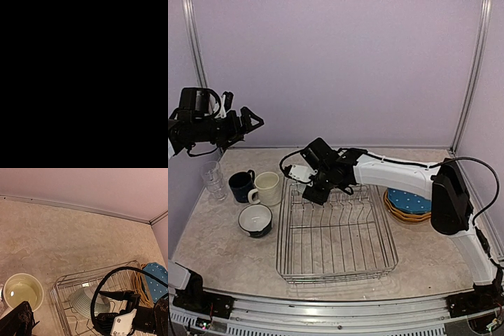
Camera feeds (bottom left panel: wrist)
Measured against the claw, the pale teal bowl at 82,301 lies left.
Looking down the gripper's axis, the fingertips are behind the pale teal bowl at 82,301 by 6.3 in.
